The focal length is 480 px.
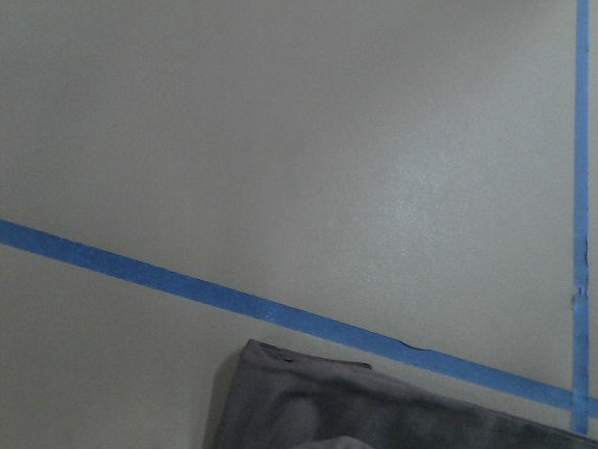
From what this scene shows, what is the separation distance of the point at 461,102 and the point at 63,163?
22.3 cm

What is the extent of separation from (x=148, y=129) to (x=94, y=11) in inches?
2.93

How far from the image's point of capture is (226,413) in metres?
0.203

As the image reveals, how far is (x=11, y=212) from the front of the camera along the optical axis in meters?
0.211

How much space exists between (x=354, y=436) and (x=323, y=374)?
0.095 ft

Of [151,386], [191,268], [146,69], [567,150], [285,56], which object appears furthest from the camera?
[567,150]

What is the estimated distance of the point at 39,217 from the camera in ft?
0.700

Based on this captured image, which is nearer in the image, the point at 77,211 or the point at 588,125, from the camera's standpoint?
the point at 77,211

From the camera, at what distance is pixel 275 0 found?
0.936 feet

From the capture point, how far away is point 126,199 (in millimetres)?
225

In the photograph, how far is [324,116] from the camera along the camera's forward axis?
0.266 m

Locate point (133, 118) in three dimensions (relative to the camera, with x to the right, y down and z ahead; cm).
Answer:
(-8.2, -5.2, 23.9)

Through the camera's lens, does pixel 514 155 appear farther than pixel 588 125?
No

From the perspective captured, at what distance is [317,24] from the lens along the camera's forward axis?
0.287 meters

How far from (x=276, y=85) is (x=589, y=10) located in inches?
9.86

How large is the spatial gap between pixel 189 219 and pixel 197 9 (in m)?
0.124

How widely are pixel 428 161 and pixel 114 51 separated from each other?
17.8 cm

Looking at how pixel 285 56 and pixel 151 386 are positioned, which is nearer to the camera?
pixel 151 386

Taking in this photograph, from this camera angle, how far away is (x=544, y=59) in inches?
12.70

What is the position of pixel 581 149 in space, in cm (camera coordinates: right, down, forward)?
(17.7, -4.7, 30.4)

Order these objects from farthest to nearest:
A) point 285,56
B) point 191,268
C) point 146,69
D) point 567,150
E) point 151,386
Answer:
point 567,150, point 285,56, point 146,69, point 191,268, point 151,386

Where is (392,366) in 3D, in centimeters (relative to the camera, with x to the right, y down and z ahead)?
(4.4, 6.7, 22.7)

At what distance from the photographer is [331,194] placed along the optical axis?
25.1cm
